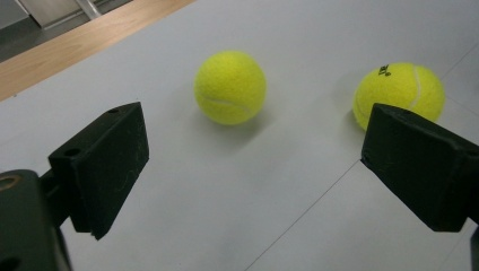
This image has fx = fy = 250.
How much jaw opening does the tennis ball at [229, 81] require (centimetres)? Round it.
6 centimetres

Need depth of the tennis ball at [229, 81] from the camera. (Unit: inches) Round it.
8 inches

